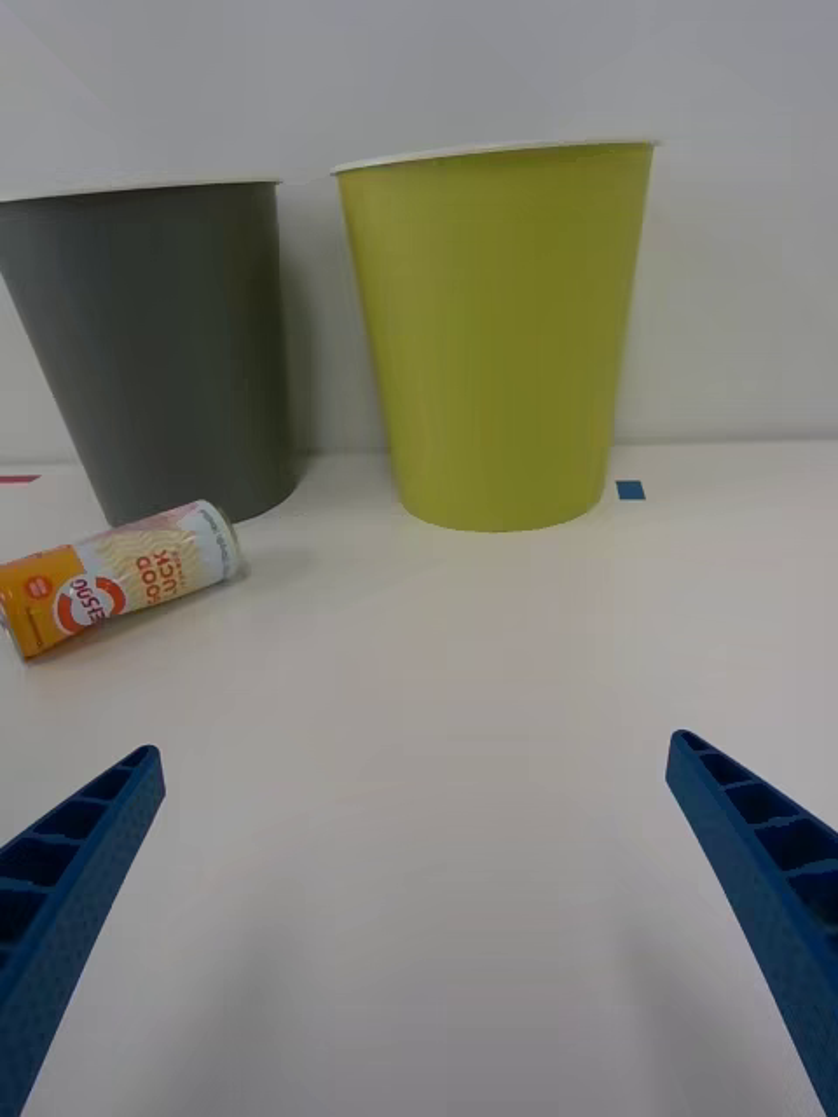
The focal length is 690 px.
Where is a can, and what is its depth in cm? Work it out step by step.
Location: (123, 578)
Opposite edges: (101, 534), (131, 612)
Apparent size = √((131 − 101)² + (612 − 534)²) = 84 px
Actual size ≈ 4.9 cm
Distance = focal length × actual size / apparent size = 690 × 4.9 / 84 = 40.3 cm
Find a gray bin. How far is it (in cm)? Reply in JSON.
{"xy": [168, 349], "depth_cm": 44.1}
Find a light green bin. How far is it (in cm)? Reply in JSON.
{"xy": [498, 332], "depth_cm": 40.0}
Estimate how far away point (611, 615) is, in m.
0.37
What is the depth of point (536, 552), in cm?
44.0
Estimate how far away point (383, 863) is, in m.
0.24
